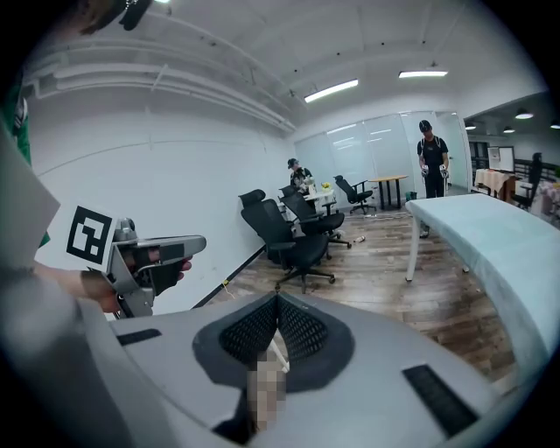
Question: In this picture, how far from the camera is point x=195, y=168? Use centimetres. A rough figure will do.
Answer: Roughly 158 centimetres

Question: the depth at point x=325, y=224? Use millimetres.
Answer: Roughly 1665 millimetres

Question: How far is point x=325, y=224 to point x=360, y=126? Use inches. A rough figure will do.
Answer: Roughly 129 inches

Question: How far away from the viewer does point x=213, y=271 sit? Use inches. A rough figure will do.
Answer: Roughly 66 inches

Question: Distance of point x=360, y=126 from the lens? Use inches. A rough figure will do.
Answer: Roughly 106 inches

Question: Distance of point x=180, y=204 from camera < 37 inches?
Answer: No

